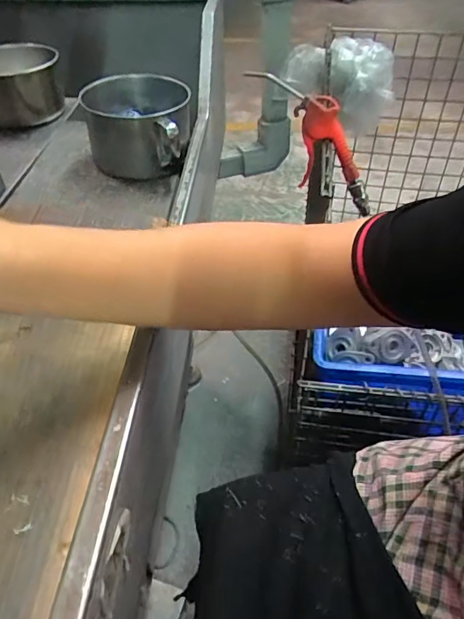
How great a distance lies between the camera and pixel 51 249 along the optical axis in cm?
27.6

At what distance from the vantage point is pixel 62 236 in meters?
0.29

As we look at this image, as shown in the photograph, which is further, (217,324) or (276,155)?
(276,155)

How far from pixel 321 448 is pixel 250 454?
0.39 meters

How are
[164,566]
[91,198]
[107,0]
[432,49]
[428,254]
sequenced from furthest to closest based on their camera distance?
[432,49] > [164,566] > [107,0] > [91,198] > [428,254]

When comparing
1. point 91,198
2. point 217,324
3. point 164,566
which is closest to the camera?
point 217,324

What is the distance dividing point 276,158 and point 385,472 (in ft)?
2.74

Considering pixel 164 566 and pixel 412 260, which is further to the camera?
pixel 164 566

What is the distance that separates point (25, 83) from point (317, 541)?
739 mm

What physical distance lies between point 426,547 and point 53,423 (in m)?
0.38

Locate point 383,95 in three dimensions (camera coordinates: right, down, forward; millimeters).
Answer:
(330, -468, 1033)

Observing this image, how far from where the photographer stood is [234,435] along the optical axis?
1274 mm

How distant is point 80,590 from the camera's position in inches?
9.74

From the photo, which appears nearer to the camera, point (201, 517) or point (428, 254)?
point (428, 254)

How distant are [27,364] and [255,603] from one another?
1.245 ft

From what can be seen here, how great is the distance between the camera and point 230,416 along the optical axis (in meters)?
1.35

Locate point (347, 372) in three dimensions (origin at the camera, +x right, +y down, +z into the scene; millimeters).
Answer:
(204, 112, 836)

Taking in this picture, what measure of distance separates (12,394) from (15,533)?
10.5cm

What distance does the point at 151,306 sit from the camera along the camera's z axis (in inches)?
12.77

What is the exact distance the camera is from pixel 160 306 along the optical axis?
1.076ft

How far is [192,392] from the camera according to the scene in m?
1.38

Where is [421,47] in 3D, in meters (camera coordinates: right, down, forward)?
(0.490, -0.674, 1.220)

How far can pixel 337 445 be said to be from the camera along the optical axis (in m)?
0.90
